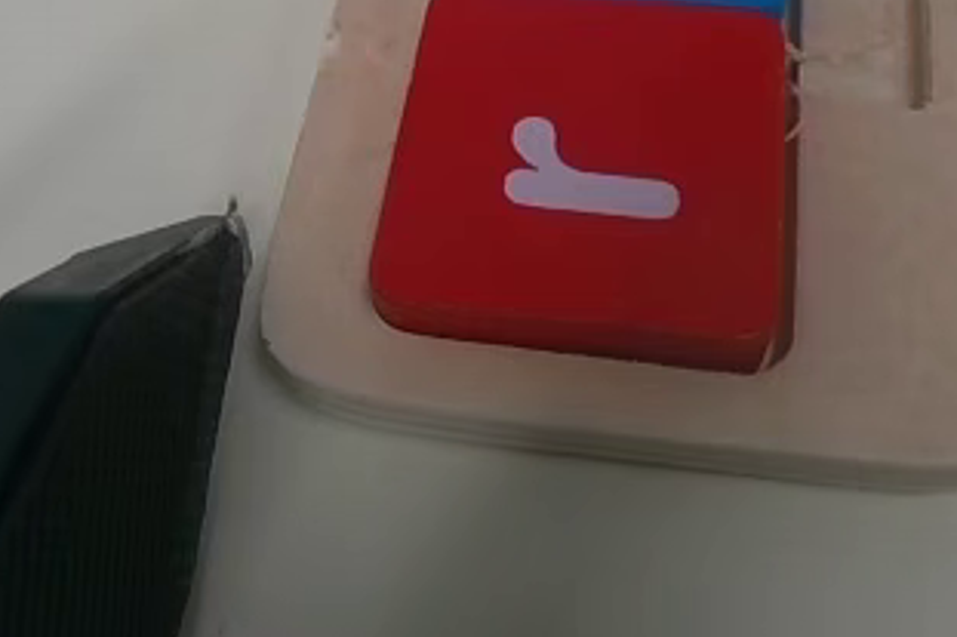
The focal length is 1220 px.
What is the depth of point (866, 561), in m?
0.091
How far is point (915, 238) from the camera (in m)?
0.096
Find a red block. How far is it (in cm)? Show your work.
Pixel: (586, 189)
Edge pixels: (394, 156), (786, 195)
Span in pixels = sqrt((786 - 394)**2 + (195 - 156)**2) = 394 px
True span ~ 3.0 cm
Distance = focal length * true span / span in pixels = 1220 * 3.0 / 394 = 9.3 cm
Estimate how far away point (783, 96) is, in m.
0.096
